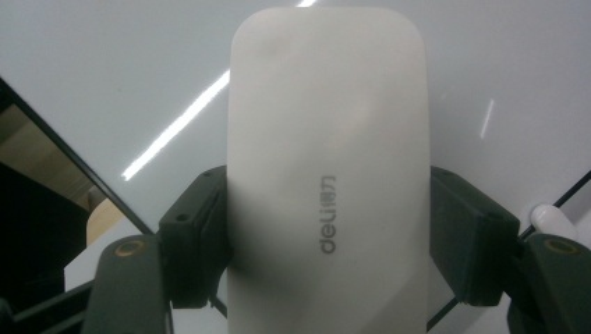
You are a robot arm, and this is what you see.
How far back from the lens is the eraser at (328, 125)? Reply in plain English.
=> Estimated at 9.0 centimeters.
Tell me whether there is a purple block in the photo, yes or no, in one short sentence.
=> No, there is no purple block in the photo.
So how far away from us is the spot at (361, 121) in this picture? Reply in plain English.
=> Estimated at 9.0 centimeters.
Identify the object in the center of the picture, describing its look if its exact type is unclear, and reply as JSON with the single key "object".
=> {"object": "white rectangular item with rounded corners and a gray deli logo"}
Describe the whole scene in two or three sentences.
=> A white, rounded rectangular item with a gray deli logo sits between two dark gripper fingers. Behind it is a glossy, light-colored surface with bright streaks of reflected light and dark lines. A darker area is visible at the left edge, and part of a small white rounded object shows at the right.
